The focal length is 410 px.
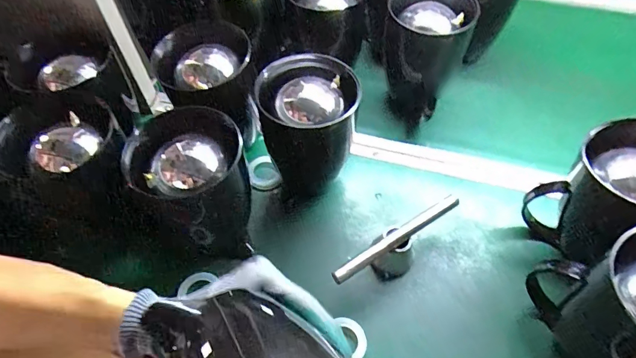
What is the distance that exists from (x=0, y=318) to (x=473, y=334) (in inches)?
20.26

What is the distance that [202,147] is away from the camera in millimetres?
469

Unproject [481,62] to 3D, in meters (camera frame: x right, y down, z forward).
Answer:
(0.385, -0.275, 0.960)

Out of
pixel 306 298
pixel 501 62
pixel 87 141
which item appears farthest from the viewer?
pixel 501 62

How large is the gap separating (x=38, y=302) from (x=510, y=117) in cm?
108.0

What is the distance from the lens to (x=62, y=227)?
54.4 centimetres

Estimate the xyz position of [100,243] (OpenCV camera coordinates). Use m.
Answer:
(-0.300, 0.088, 0.561)

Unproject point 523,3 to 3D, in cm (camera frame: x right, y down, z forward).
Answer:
(44.9, -38.3, 89.0)

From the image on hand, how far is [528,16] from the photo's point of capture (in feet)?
2.986

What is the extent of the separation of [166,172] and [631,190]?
1.697 ft

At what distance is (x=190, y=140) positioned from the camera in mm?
471

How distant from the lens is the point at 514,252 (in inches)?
22.90

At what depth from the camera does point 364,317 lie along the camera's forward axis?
1.783 feet

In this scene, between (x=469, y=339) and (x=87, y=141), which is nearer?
(x=87, y=141)

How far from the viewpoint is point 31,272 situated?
333 mm

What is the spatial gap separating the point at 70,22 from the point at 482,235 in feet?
2.106

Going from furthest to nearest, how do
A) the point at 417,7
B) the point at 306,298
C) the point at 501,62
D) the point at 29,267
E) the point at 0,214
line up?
the point at 501,62 → the point at 417,7 → the point at 0,214 → the point at 29,267 → the point at 306,298

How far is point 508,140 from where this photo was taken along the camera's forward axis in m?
1.109

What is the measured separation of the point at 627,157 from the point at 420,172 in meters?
0.272

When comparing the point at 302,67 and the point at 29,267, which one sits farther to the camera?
the point at 302,67

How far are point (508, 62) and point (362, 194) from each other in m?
0.612

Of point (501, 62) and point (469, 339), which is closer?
point (469, 339)

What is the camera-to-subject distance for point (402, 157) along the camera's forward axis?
26.47 inches
